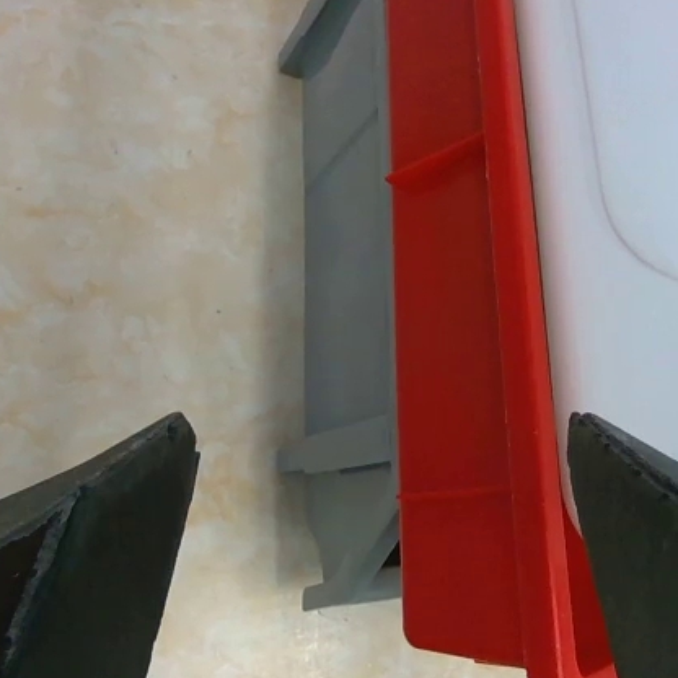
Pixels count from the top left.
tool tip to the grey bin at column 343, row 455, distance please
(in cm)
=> It measures 21.0 centimetres.
